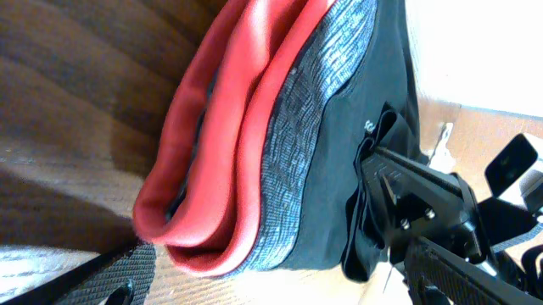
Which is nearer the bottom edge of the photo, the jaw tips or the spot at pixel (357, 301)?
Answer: The spot at pixel (357, 301)
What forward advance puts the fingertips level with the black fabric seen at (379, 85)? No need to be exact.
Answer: Approximately 16 cm
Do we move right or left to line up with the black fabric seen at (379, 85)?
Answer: Right
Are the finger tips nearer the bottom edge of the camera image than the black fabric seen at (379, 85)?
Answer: Yes
